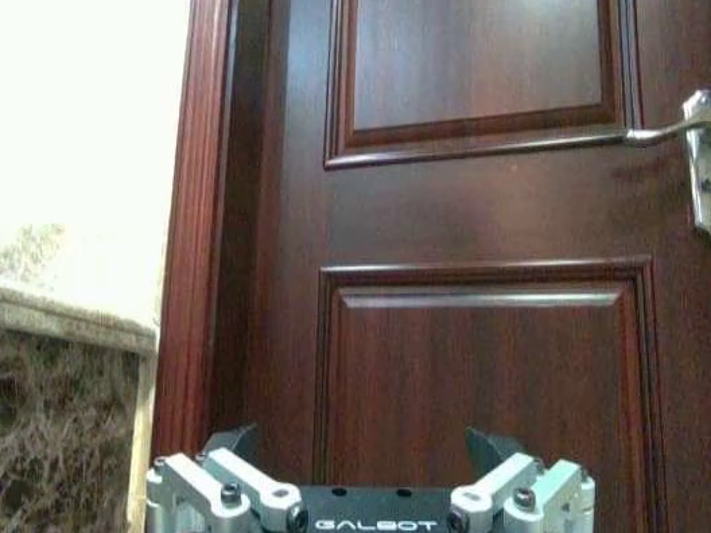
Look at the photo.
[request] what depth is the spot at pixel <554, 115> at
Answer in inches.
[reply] Around 25.0 inches.
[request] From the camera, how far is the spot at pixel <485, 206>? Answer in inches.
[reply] Around 24.9 inches.
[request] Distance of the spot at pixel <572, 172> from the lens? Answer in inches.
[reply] Around 24.1 inches.
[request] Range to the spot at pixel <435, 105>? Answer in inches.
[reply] Around 26.7 inches.
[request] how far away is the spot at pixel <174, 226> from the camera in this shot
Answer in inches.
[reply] Around 23.8 inches.
